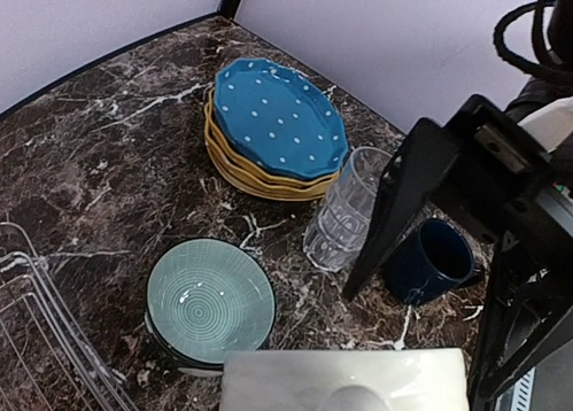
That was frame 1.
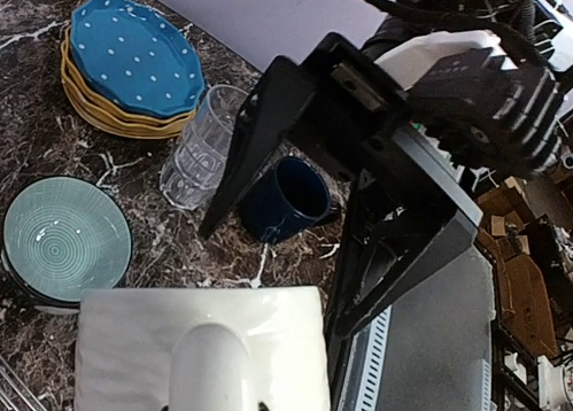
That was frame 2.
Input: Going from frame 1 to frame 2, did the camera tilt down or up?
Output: Down.
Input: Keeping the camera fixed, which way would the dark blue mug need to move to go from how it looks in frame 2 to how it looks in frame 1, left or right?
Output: Right.
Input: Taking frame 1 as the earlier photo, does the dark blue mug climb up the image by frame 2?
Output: Yes.
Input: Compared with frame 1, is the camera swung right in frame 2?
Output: Yes.
